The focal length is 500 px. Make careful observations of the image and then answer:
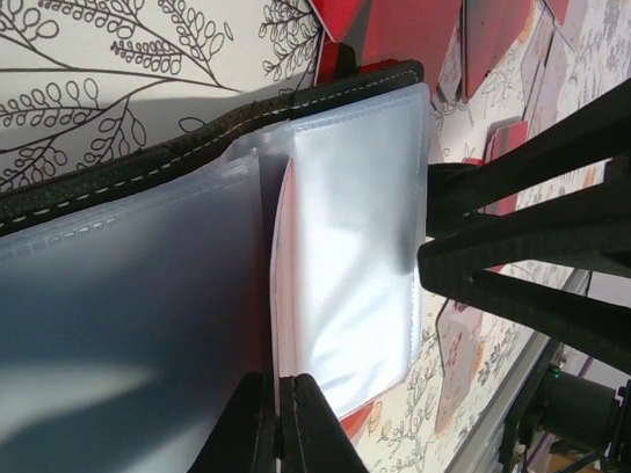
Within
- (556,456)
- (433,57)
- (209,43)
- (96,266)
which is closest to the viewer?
(96,266)

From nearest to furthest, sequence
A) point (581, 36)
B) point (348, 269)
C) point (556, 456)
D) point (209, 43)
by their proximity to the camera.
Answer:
point (209, 43)
point (348, 269)
point (581, 36)
point (556, 456)

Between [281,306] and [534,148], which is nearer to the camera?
[281,306]

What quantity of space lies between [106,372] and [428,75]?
140 millimetres

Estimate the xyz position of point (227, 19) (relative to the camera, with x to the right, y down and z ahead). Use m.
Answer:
(-0.017, -0.043, 0.096)

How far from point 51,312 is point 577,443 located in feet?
1.780

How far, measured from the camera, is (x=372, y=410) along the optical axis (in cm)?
20.5

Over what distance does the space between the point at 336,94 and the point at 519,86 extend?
183 mm

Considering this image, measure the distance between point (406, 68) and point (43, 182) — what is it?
0.107 meters

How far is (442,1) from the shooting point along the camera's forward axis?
16.7 centimetres

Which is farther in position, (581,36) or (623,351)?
(581,36)

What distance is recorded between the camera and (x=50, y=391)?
0.072 meters

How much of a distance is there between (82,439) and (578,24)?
38.8 centimetres

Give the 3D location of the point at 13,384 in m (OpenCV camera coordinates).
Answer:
(-0.042, 0.021, 0.067)

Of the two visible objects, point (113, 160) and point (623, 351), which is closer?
point (113, 160)

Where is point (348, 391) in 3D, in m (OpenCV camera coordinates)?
(0.010, 0.047, 0.157)

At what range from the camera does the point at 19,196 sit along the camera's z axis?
2.71 inches

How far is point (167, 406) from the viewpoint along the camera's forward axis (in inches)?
3.62

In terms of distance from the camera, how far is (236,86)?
0.102 meters

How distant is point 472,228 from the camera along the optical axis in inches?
5.76

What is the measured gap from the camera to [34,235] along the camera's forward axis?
0.213 ft

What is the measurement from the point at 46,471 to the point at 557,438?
0.559m

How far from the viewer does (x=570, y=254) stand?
13.1 cm
